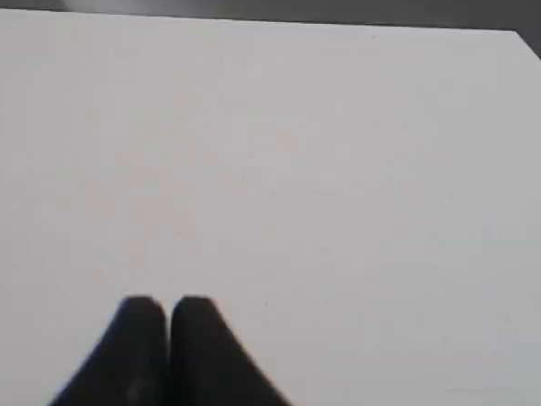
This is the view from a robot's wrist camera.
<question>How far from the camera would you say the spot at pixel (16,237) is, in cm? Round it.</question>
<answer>Close to 40cm.</answer>
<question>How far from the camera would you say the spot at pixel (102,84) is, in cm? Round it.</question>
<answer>Close to 55cm.</answer>
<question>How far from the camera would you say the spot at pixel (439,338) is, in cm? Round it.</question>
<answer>Close to 40cm.</answer>
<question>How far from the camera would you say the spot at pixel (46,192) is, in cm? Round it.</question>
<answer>Close to 44cm.</answer>
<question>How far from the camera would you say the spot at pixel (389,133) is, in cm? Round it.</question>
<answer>Close to 56cm.</answer>
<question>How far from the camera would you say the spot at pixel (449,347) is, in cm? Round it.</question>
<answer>Close to 39cm.</answer>
